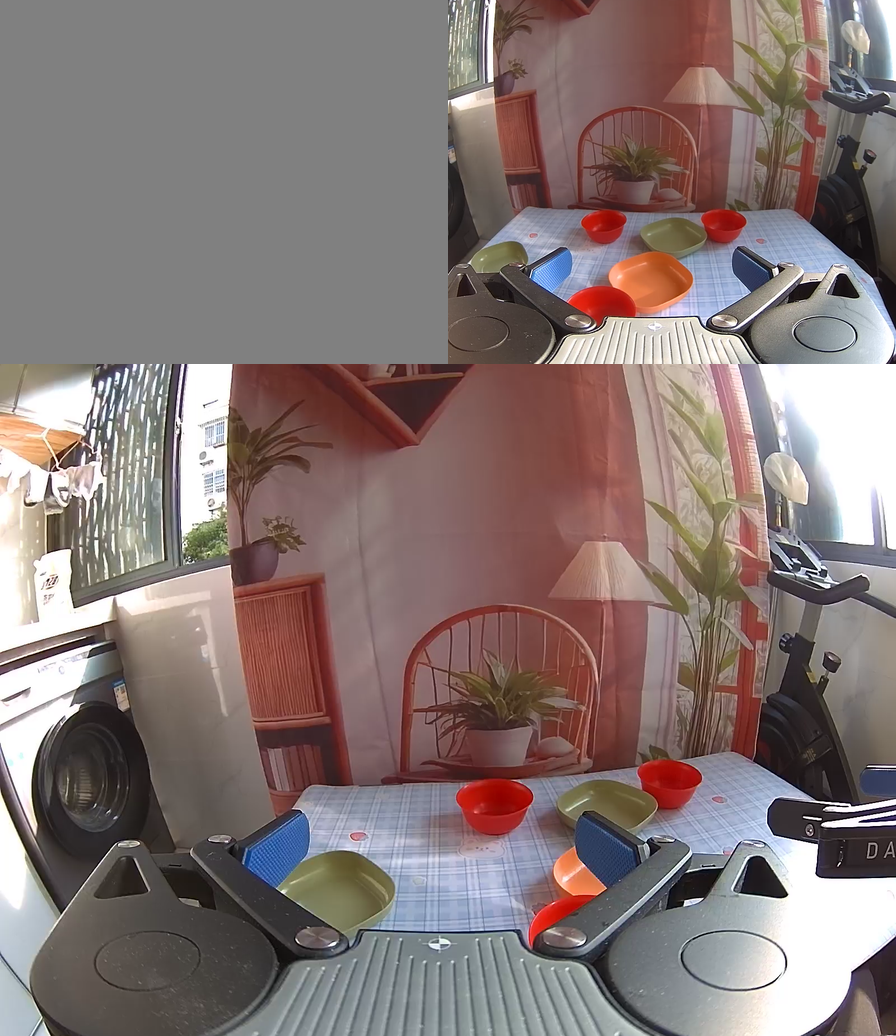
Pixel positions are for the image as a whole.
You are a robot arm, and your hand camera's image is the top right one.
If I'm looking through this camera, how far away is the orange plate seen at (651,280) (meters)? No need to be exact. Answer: The depth is 0.47 meters.
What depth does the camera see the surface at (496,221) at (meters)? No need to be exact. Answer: About 1.31 meters from the camera.
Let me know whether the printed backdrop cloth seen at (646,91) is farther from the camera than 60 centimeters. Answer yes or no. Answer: yes
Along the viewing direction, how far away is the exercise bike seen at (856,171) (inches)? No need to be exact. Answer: Approximately 30 inches.
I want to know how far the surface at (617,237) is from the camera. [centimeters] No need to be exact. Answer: Roughly 61 centimeters from the viewpoint.
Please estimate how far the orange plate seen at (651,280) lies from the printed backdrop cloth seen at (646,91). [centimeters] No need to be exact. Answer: About 56 centimeters, straight-line.
